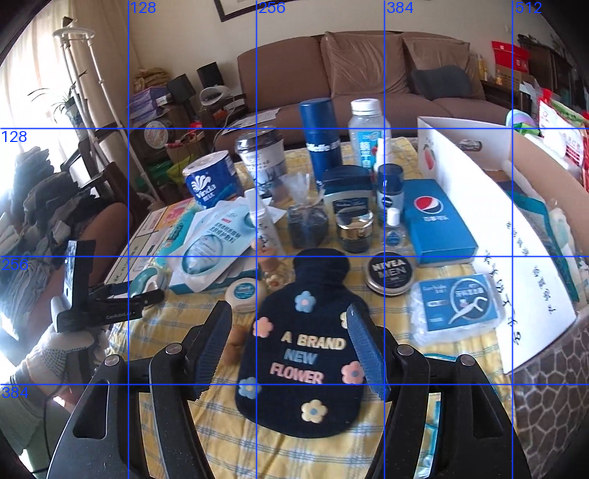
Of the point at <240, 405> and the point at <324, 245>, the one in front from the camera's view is the point at <240, 405>.
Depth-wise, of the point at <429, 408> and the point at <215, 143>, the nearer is the point at <429, 408>.
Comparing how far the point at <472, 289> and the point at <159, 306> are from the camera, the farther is the point at <159, 306>.
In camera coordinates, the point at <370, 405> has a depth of 143 mm.
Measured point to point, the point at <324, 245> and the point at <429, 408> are 227 mm apart.
